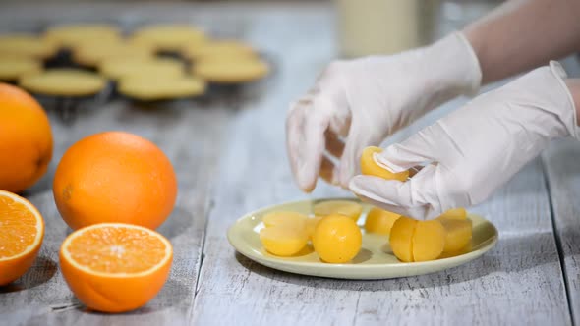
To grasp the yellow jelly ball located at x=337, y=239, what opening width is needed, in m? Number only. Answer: 0.034
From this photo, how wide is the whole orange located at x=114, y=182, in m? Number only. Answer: 0.087
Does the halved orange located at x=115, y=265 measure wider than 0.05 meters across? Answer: Yep.
